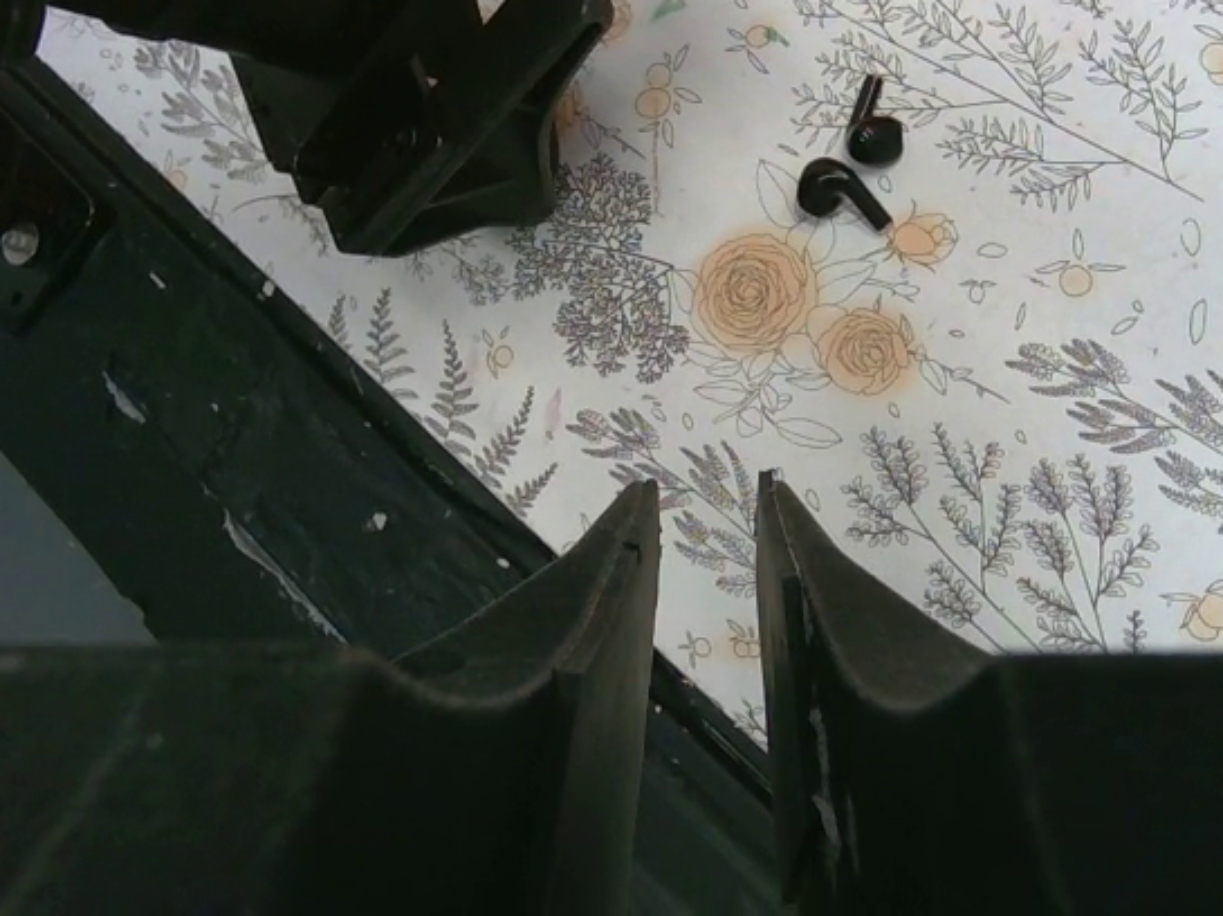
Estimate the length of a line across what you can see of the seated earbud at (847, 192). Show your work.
True span ≈ 2.4 cm
Opposite edges: (799, 182), (875, 199)
Apparent span = √((875 − 799)² + (199 − 182)²) = 78 px
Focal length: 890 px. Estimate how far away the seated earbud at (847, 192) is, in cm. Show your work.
Distance = focal length × true span / apparent span = 890 × 2.4 / 78 = 27.4 cm
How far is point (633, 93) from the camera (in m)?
0.307
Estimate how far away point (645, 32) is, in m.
0.309
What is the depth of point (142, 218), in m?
0.366
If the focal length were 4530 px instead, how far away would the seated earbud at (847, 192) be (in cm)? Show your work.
Distance = focal length × true span / apparent span = 4530 × 2.4 / 78 = 139.4 cm
